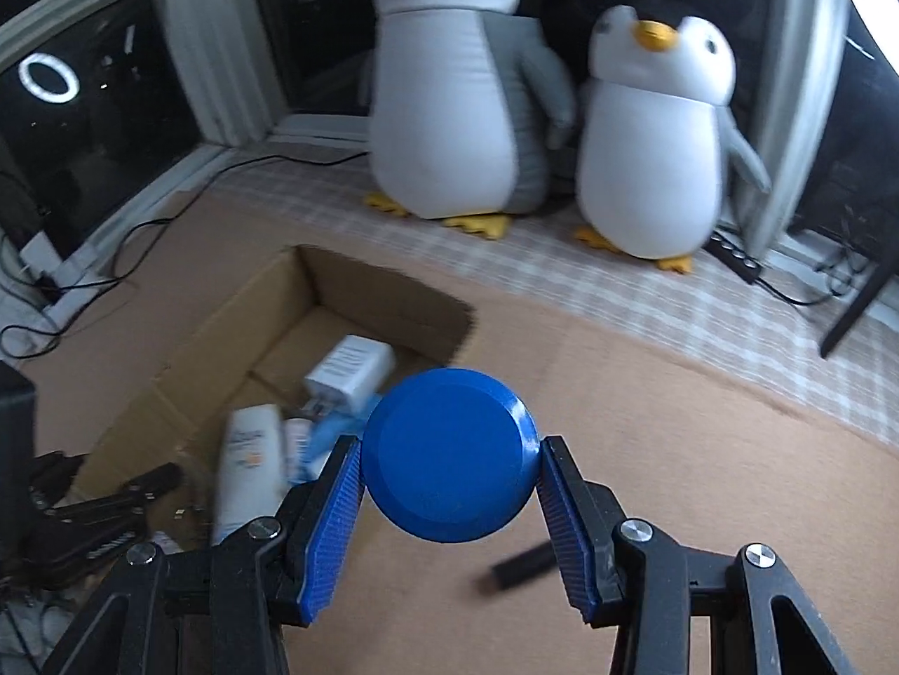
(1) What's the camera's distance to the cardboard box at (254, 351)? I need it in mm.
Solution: 303 millimetres.
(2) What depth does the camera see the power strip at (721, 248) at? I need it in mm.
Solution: 327 millimetres.
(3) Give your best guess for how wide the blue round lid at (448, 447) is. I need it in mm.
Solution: 47 millimetres.
